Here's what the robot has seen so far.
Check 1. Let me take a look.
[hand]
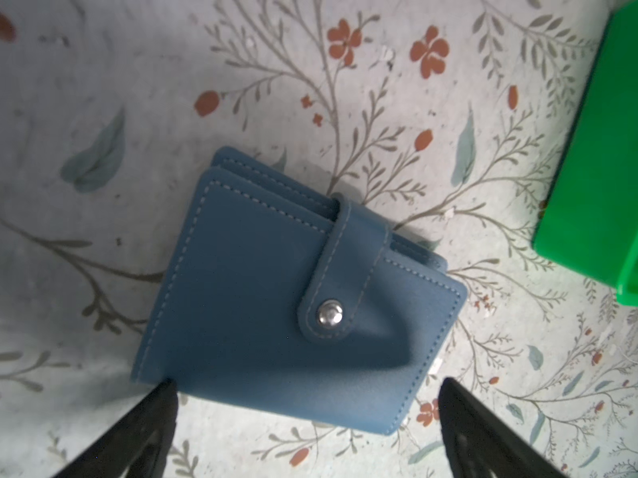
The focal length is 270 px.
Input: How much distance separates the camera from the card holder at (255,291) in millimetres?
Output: 87
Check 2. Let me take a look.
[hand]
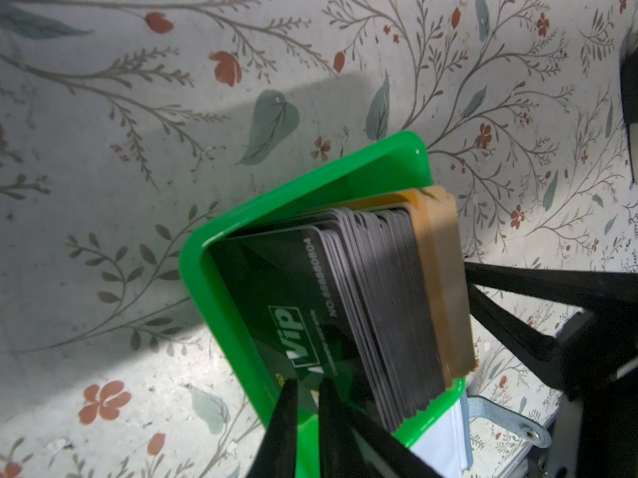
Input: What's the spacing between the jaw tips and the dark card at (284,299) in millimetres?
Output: 32
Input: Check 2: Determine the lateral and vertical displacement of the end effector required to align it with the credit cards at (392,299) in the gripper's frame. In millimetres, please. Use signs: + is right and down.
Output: 32, -26
